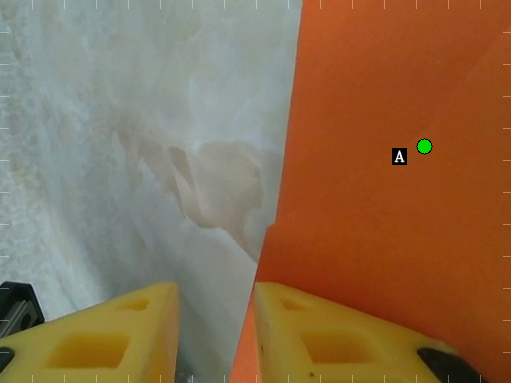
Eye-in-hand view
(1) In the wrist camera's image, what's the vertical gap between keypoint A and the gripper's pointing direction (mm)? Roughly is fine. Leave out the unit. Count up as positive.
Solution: 44
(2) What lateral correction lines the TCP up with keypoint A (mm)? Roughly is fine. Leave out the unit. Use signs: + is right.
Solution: 29
